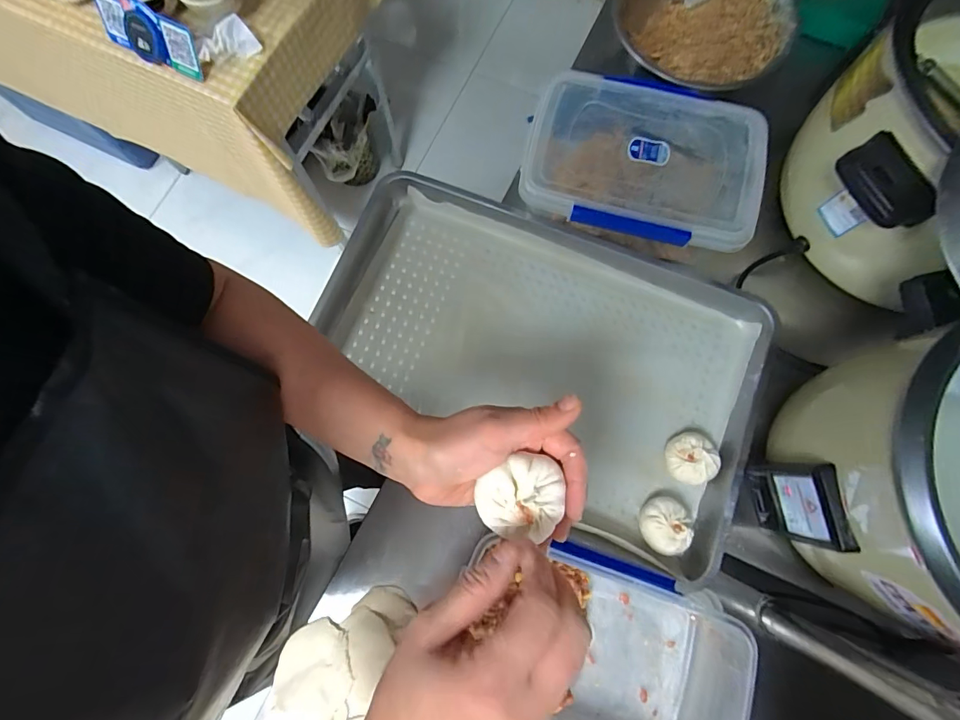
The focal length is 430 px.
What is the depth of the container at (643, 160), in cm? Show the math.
Endpoints: (526, 139), (763, 191)
Real size: about 33.5 cm
Apparent size = sqrt((763 - 526)^2 + (191 - 139)^2) = 243 px
Depth = focal length * real size / apparent size = 430 * 33.5 / 243 = 59.3 cm
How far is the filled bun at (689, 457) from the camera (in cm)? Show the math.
Endpoints: (664, 457), (720, 457)
Real size: about 7.2 cm
Apparent size = 720 - 664 = 56 px
Depth = focal length * real size / apparent size = 430 * 7.2 / 56 = 55.3 cm
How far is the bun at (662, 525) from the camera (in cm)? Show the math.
Endpoints: (665, 495), (665, 556)
Real size: about 7.5 cm
Apparent size = 556 - 495 = 61 px
Depth = focal length * real size / apparent size = 430 * 7.5 / 61 = 52.9 cm
